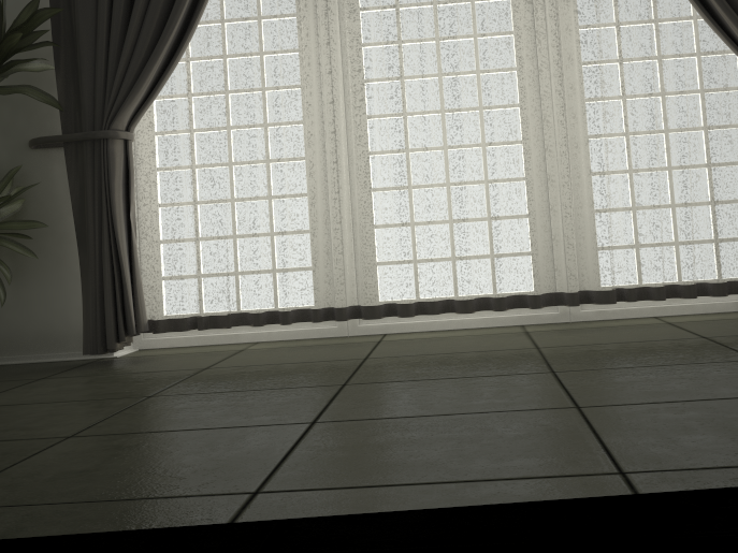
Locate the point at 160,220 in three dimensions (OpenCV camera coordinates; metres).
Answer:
(-0.89, -0.24, 4.09)

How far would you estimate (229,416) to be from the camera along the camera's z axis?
8.07 ft

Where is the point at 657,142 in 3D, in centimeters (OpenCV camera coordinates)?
(120, -55, 386)

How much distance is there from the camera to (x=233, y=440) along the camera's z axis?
2.13 m

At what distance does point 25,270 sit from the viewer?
4243 millimetres

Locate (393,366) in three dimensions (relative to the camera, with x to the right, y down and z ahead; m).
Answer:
(0.08, 0.30, 3.19)

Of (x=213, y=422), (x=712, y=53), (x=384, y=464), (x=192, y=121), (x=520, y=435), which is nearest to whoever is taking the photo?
(x=384, y=464)

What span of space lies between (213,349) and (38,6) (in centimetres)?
163

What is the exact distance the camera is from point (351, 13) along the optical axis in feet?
13.0

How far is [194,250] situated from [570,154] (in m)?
1.65

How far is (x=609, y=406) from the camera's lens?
2196 mm

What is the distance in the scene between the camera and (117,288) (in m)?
3.84

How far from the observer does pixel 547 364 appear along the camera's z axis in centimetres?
296

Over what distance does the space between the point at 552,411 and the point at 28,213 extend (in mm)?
2868

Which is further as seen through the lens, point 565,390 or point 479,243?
point 479,243

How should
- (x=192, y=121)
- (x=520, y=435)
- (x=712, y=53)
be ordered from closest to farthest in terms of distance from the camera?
1. (x=520, y=435)
2. (x=712, y=53)
3. (x=192, y=121)

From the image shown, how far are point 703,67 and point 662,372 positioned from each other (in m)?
1.74

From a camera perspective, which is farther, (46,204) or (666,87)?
(46,204)

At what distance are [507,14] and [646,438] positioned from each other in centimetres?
257

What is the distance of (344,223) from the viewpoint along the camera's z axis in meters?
4.02

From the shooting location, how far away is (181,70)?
13.5 ft

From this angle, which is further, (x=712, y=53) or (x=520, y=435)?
(x=712, y=53)

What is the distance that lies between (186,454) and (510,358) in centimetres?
144
